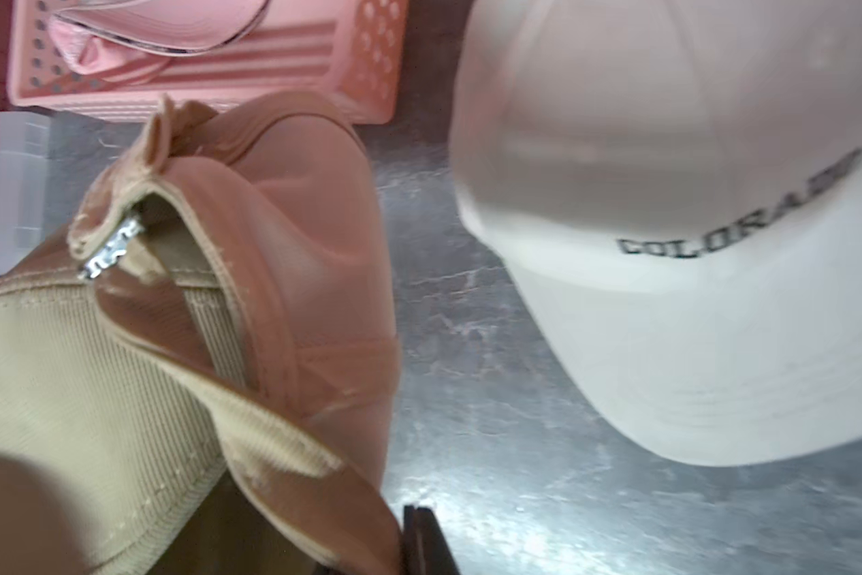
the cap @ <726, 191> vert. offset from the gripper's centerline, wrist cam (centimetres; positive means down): -4.4
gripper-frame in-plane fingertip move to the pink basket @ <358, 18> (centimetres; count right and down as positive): [-1.3, -9.2]
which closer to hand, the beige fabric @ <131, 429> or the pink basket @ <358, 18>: beige fabric
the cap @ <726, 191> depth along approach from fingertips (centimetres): 8.2
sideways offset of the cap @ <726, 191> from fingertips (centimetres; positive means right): 11.1
